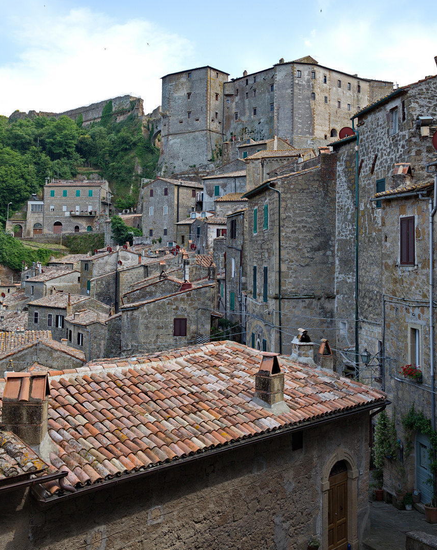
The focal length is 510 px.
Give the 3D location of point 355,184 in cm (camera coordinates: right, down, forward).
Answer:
(511, -337, 1890)

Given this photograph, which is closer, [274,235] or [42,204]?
[274,235]

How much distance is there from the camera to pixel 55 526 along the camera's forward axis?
613 cm

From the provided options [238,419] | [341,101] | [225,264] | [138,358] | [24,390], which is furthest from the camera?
[341,101]

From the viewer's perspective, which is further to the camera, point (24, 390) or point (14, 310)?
point (14, 310)

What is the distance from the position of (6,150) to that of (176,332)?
220 feet

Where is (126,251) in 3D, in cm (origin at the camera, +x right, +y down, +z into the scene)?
(-780, -198, 4284)

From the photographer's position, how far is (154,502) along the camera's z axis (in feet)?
23.2

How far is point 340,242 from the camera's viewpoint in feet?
64.4

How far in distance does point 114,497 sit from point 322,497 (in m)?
4.56

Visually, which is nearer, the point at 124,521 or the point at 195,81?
the point at 124,521

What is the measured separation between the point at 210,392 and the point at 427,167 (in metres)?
8.47

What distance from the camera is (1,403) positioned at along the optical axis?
708cm

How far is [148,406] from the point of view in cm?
812

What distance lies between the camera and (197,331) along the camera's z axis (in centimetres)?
2299

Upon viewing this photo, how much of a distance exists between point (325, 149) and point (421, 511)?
1357cm

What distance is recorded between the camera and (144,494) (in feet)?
22.8

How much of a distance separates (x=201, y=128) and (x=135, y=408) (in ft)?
233

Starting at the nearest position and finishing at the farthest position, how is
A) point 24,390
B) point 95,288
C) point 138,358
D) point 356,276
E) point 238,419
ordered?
point 24,390 < point 238,419 < point 138,358 < point 356,276 < point 95,288

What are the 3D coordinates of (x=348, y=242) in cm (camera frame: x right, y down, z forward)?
(492, -124, 1920)

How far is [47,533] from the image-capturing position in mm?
6062

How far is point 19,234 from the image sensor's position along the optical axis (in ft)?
242

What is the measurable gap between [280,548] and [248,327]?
15684 mm
